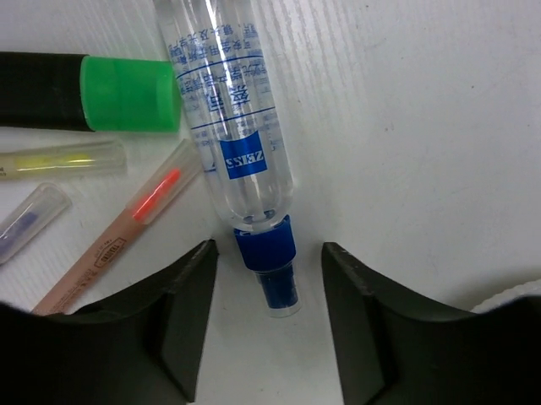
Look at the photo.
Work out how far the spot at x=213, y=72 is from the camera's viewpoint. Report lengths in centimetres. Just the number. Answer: 11.0
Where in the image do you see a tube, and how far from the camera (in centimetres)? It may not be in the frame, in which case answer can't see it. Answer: x=228, y=110, 11.2 centimeters
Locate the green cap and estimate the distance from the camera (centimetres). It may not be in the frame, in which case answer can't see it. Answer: x=127, y=93, 11.9 centimeters
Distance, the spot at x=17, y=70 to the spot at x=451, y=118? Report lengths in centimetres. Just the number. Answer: 17.4
